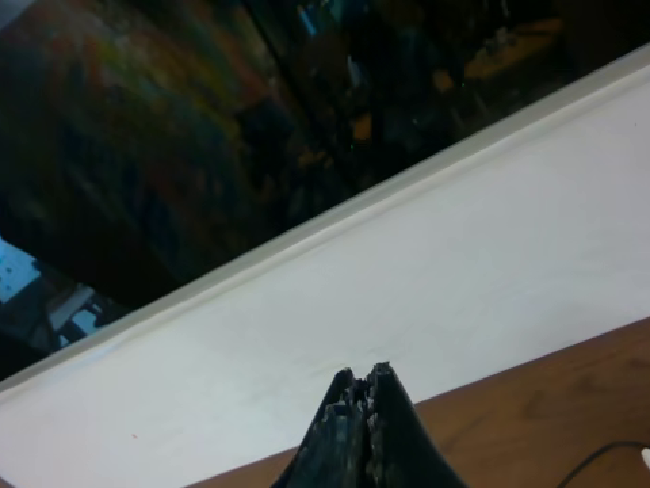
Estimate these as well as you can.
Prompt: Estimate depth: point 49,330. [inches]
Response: 33.2 inches

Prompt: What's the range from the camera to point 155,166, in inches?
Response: 28.3 inches

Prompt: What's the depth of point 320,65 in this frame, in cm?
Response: 65.1 centimetres

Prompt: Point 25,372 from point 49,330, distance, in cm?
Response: 10.4 centimetres

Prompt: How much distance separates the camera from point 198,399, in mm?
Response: 808 millimetres

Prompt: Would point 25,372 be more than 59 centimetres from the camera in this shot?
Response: yes

